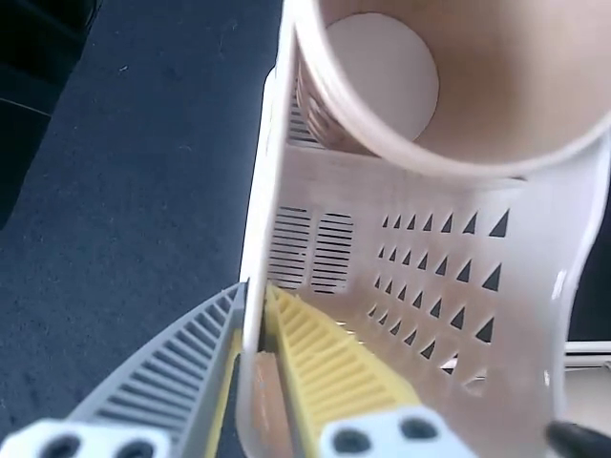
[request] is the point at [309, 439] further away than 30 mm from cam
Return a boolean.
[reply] True
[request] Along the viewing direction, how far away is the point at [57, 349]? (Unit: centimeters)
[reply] The range from the camera to the point at [57, 349] is 36 cm.
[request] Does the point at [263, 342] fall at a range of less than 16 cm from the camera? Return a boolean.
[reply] True
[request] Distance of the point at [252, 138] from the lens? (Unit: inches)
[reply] The estimated depth of the point at [252, 138] from the camera is 12 in.
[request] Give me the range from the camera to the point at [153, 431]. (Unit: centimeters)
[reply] The point at [153, 431] is at a depth of 7 cm.
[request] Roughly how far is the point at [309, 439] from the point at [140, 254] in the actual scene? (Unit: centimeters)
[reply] The point at [140, 254] lies at a distance from the point at [309, 439] of about 28 cm.
